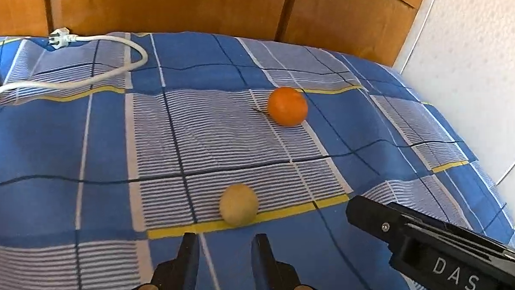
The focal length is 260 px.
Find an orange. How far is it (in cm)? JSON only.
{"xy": [286, 105], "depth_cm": 23.8}
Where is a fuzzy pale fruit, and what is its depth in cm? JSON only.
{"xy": [238, 204], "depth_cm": 16.7}
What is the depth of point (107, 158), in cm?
19.2
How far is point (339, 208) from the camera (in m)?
0.198
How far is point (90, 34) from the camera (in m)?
0.329
